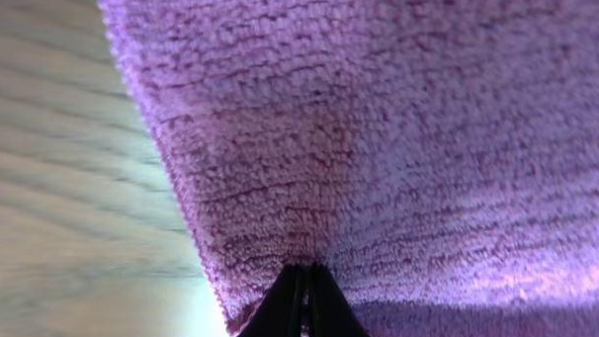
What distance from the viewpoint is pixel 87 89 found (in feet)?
0.24

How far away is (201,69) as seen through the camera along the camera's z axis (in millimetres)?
74

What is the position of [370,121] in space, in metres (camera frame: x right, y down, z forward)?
(0.018, -0.012, 0.081)

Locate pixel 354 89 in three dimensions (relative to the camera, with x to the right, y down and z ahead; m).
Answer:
(0.014, -0.020, 0.079)

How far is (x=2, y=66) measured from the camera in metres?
0.07

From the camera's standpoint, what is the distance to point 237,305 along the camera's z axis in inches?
3.76

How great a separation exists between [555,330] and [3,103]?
173 mm

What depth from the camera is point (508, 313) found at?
0.343 ft

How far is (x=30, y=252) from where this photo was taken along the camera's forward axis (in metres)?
0.09

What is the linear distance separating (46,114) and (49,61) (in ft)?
0.04

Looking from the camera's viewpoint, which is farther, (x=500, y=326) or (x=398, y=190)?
(x=500, y=326)

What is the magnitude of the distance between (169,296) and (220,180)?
0.151 feet

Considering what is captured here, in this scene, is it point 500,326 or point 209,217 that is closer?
point 209,217

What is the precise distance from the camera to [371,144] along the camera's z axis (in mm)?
82

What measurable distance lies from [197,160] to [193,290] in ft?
0.14

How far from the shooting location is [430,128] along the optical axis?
81 mm

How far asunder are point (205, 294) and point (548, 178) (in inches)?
4.13

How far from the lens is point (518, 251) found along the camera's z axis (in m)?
0.10

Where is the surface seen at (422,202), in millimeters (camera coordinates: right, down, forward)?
(34, 9, 89)

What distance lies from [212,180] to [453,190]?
2.56 inches

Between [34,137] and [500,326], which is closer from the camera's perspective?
[34,137]
